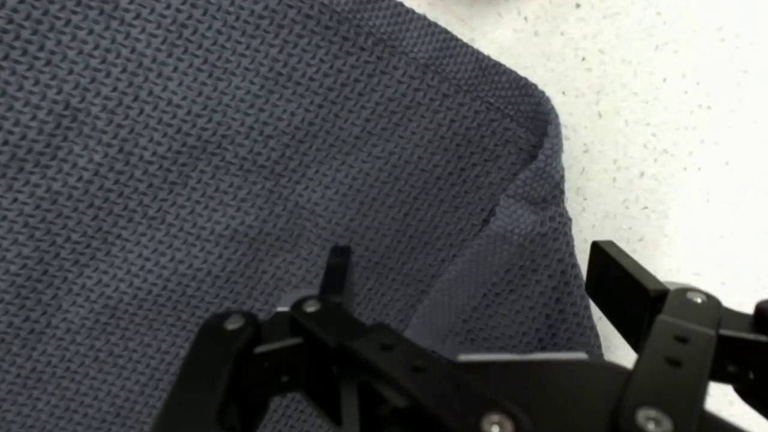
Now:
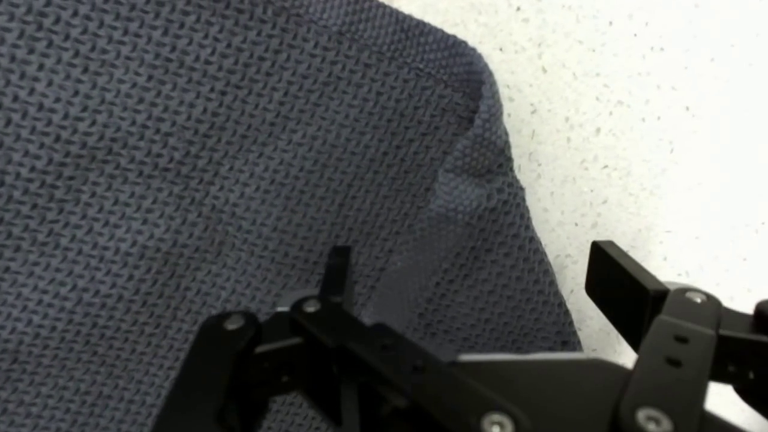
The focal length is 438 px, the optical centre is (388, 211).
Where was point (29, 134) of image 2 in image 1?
[156, 124]
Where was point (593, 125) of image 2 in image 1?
[638, 168]
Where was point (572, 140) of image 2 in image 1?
[617, 180]
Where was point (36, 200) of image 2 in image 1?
[152, 180]
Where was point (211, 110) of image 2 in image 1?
[308, 120]
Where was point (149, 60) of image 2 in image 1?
[263, 72]
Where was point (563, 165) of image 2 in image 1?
[606, 202]
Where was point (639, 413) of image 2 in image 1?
on the gripper
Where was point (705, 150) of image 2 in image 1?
[740, 203]
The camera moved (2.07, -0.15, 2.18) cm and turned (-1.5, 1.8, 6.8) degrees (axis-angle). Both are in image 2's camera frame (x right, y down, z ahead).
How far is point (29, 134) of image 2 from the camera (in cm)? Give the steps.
Same point in image 1: (156, 124)
Lens distortion: small
With the camera's turn undone = (156, 124) rotated by (1.5, -1.8, -6.8) degrees = (127, 140)
Parallax in x = 127 - 29 = 98 px
Pixels from centre = 127 - 388 = -261 px
Depth = (focal length * move right - pixels from centre * move ahead) / parallax = (438 * 2.07 - (-261) * 2.18) / 98 = (906.66 - (-568.98)) / 98 = 1475.64 / 98 = 15.1 cm
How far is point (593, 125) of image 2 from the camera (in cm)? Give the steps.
Same point in image 1: (638, 168)
Lens distortion: small
With the camera's turn undone = (638, 168) rotated by (1.5, -1.8, -6.8) degrees = (614, 129)
Parallax in x = 614 - 593 = 21 px
Pixels from centre = 614 - 388 = 226 px
Depth = (focal length * move right - pixels from centre * move ahead) / parallax = (438 * 2.07 - 226 * 2.18) / 21 = (906.66 - 492.68) / 21 = 413.98 / 21 = 19.7 cm
